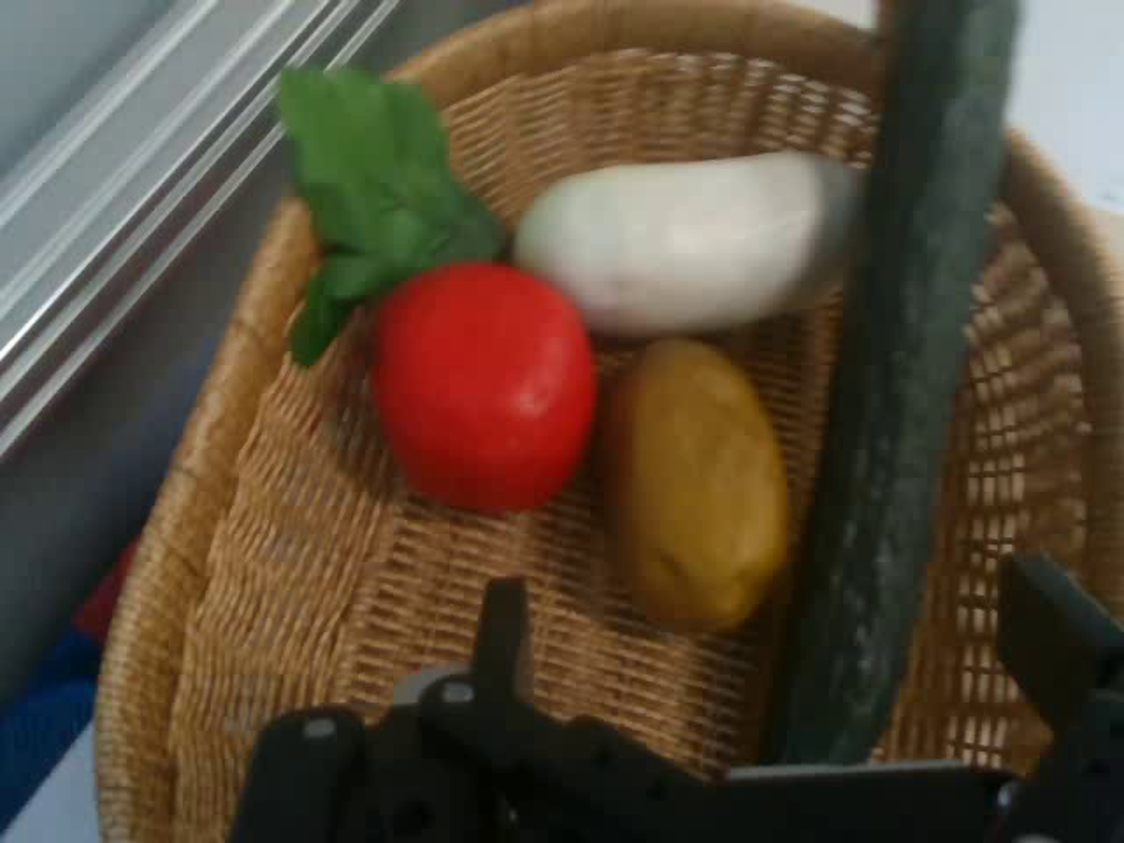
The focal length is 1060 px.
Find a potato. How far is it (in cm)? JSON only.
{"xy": [696, 483], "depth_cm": 29.9}
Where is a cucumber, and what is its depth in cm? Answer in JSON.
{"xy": [905, 387], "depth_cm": 30.4}
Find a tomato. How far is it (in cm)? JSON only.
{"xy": [485, 387], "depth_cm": 29.9}
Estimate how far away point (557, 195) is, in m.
0.338
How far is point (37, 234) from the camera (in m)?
0.340
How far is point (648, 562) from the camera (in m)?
0.303
